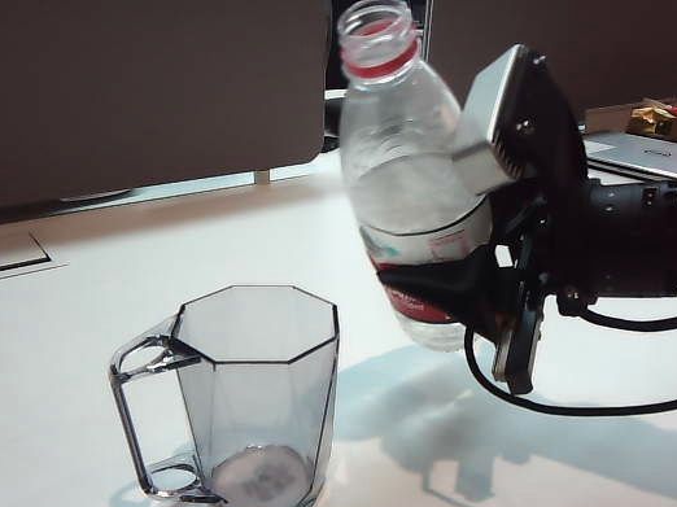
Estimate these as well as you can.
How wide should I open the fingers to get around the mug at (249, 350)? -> That'd be about 0.100 m.
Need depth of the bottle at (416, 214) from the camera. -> It's 0.295 m away.
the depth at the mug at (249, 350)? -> The camera is 0.319 m from the mug at (249, 350).
